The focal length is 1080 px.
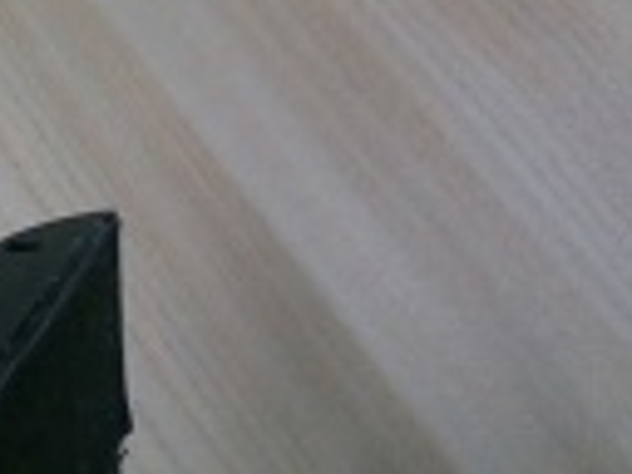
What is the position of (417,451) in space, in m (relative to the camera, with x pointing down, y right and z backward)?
(0.027, 0.013, -0.138)

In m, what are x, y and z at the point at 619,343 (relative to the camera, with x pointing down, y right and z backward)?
(0.014, 0.040, -0.141)

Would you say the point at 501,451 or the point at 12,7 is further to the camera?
the point at 12,7

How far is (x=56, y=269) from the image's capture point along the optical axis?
0.085 m

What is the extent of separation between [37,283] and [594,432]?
8.1 centimetres

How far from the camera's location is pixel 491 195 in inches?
5.86

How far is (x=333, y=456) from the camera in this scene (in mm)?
138

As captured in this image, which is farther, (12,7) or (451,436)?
(12,7)

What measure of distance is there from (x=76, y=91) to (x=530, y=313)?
0.073 metres

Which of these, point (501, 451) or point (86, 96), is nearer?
point (501, 451)

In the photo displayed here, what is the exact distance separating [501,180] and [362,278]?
0.079 ft

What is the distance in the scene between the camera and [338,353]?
5.61 inches

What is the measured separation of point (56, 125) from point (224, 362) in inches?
1.71

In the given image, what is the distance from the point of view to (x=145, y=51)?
0.159 m

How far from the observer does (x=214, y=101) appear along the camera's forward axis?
15.6cm

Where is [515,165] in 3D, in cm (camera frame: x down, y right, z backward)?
(-1.0, 2.8, -15.0)

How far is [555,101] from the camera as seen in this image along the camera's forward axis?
15.3 cm

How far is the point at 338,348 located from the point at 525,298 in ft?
0.085

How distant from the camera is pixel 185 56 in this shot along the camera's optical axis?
15.9 cm

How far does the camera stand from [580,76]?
0.506 feet
